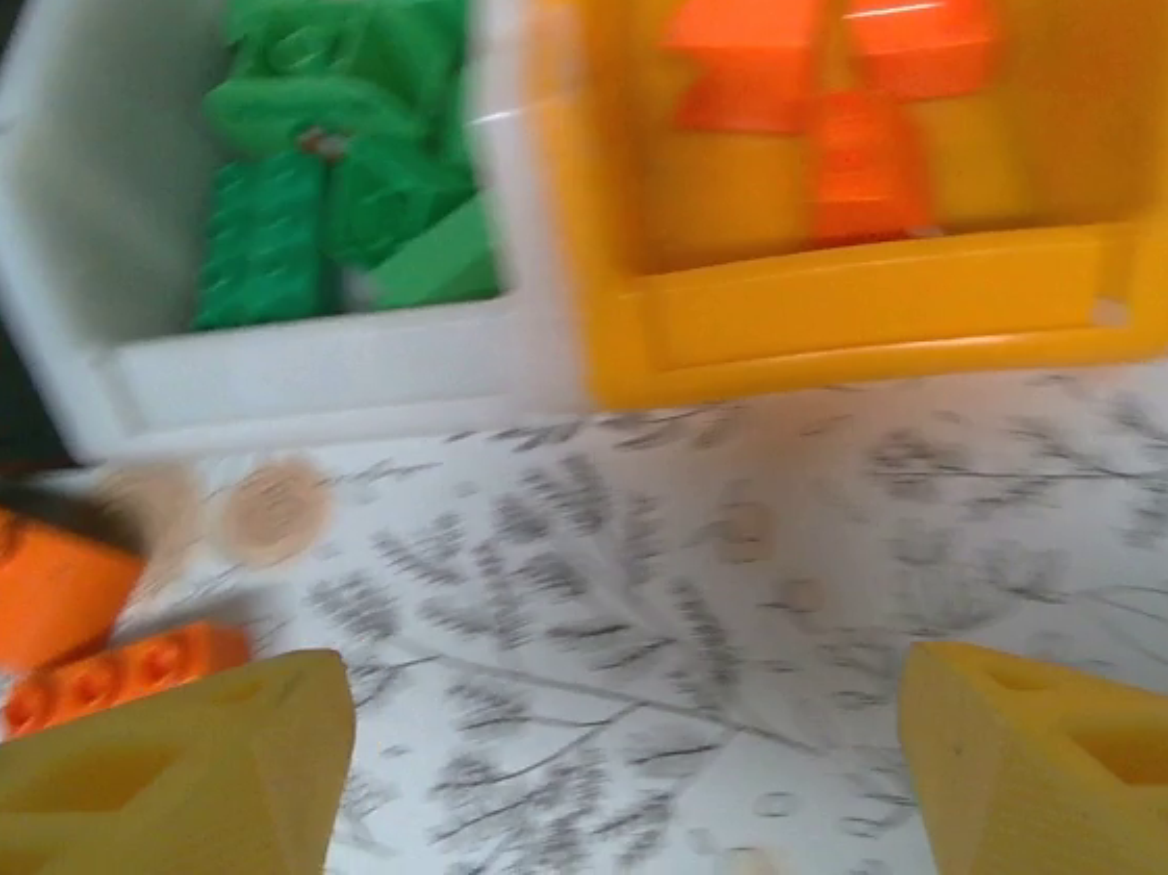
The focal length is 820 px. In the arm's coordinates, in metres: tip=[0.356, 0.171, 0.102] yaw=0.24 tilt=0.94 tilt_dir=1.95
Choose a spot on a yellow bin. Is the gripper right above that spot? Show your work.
Yellow bin: at (858, 301)
Going straight down, the gripper lands at: (707, 736)
Offset right in the image ≈ 0.040 m
Offset up in the image ≈ 0.074 m
Image right, in the arm's axes = (cos(yaw), sin(yaw)) = (cos(0.24), sin(0.24)) = (0.971, 0.238)
Image up, in the arm's axes = (-sin(yaw), cos(yaw)) = (-0.238, 0.971)
Move = offset right * image right + offset up * image up = 0.040 * (0.971, 0.238) + 0.074 * (-0.238, 0.971) = (0.021, 0.081) m
Goal = tip + move = (0.356, 0.171) + (0.021, 0.081) = (0.377, 0.252) m
Length of the move = sqrt(0.021^2 + 0.081^2) = 0.084 m
Lined up (within 0.02 m)? 0.084 >= 0.02, so no
